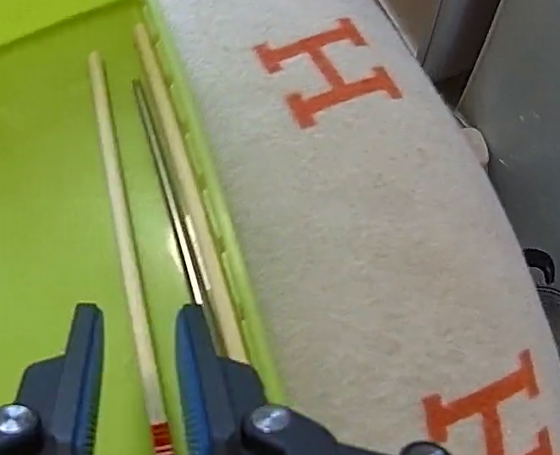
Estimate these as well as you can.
In the actual world, the surface at 110,419 is how far from the lime green tray @ 1,43? (in inches)

7.0 inches

From the camera's point of view, is the lime green tray @ 1,43 more than 4 inches away? True or false?

true

Depth check: is the surface at 106,408 in front of the surface at 326,178 from the camera's point of view? True or false?

true

How much farther from the viewer is the surface at 402,1 than the surface at 110,419? (in inches)

25.7 inches

When you look at this picture and think about how far things are from the camera, which would you say is nearer, the surface at 75,400 or the surface at 265,171?

the surface at 75,400

